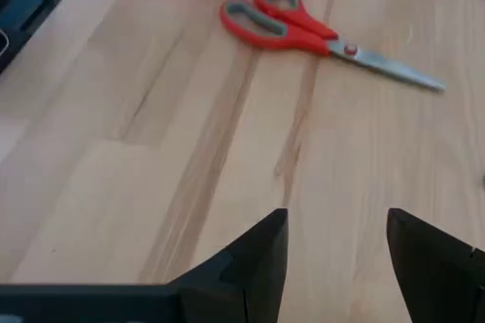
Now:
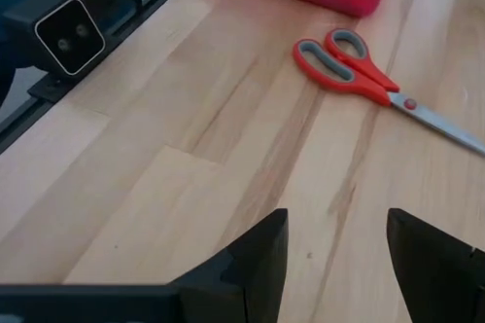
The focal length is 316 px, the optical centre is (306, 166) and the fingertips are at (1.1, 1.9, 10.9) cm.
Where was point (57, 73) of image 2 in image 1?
out of view
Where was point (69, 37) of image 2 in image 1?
out of view
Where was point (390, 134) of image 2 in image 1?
[333, 83]
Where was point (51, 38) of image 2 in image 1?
out of view
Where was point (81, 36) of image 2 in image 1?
out of view
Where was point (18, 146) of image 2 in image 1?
out of view
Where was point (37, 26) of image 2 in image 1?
out of view
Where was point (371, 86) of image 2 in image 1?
[307, 37]
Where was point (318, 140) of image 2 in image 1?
[257, 103]
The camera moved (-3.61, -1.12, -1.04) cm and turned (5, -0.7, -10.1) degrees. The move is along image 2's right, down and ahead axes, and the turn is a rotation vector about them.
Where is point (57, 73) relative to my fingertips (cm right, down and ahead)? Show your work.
Same point in image 1: out of view, so can't triangulate
Depth ≈ 22.9 cm
Right of the camera ≈ -18.3 cm
Down from the camera ≈ -6.8 cm
From the fingertips = (right, down, depth) - fingertips = (-18.3, -6.8, 22.9) - (1.1, 1.9, 10.9) = (-19.4, -8.7, 12.0) cm
Would the fingertips close on that exact spot? no
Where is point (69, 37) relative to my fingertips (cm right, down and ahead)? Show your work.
Same point in image 1: out of view, so can't triangulate
Depth ≈ 22.6 cm
Right of the camera ≈ -17.2 cm
Down from the camera ≈ -9.3 cm
From the fingertips = (right, down, depth) - fingertips = (-17.2, -9.3, 22.6) - (1.1, 1.9, 10.9) = (-18.3, -11.2, 11.7) cm
Would the fingertips close on that exact spot? no
